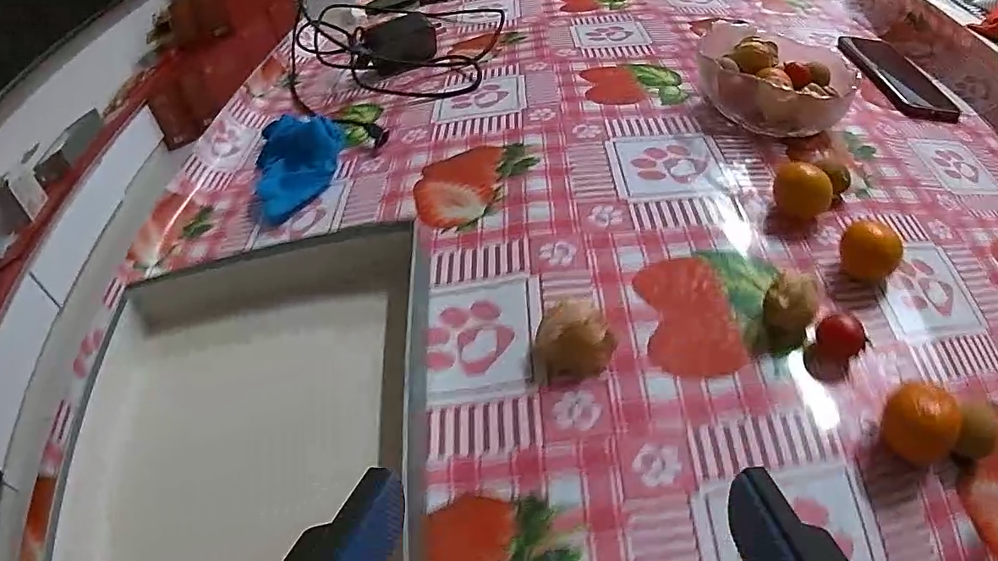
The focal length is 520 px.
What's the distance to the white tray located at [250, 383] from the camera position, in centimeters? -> Estimated at 23.4 cm.
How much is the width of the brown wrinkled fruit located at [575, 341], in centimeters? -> I'd put it at 3.4 cm.
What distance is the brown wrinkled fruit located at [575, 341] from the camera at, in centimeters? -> I'd say 21.5 cm.
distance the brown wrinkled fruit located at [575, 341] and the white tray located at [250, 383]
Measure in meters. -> Just about 0.170 m.
